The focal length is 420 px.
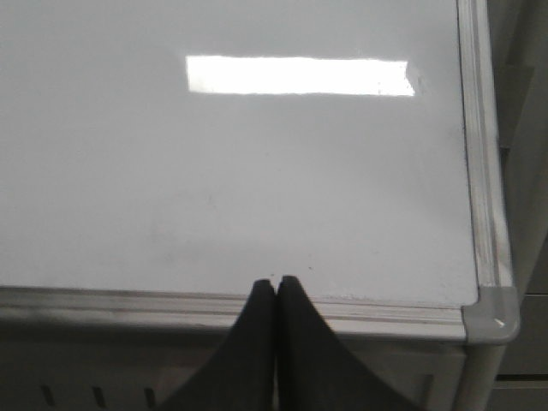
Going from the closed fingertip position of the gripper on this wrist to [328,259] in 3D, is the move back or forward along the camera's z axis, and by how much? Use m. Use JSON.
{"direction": "forward", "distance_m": 0.125}

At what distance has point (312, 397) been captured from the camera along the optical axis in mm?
64

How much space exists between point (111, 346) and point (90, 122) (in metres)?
0.137

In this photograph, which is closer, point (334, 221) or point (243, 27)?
point (334, 221)

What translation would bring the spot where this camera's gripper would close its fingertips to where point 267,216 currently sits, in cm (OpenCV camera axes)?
(-0.7, -2.0, 13.2)

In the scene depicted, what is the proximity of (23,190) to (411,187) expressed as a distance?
232 millimetres

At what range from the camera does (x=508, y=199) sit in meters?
0.245

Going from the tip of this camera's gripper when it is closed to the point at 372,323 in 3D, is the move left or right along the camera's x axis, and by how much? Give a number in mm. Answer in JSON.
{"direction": "right", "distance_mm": 52}

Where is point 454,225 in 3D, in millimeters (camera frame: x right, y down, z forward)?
(102, 17, 244)

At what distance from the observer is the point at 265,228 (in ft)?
0.812

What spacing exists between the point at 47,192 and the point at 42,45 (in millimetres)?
100

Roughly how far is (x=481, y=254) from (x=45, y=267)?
0.248 meters

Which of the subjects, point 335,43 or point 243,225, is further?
point 335,43

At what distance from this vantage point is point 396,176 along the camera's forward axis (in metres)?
0.253

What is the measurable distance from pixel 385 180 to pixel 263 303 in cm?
17.2

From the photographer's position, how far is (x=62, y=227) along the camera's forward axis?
249mm

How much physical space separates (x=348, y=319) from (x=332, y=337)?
157mm

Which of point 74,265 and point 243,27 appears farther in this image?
point 243,27

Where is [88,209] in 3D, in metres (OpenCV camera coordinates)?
(-0.112, 0.008, 0.251)

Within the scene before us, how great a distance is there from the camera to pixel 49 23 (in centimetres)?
28.0

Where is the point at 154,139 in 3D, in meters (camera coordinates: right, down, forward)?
(-0.076, -0.035, 0.261)

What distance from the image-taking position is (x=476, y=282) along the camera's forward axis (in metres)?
0.234

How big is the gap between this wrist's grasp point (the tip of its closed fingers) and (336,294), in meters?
0.128

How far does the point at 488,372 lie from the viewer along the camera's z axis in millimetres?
259

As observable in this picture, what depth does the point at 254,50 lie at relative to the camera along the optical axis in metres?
0.275
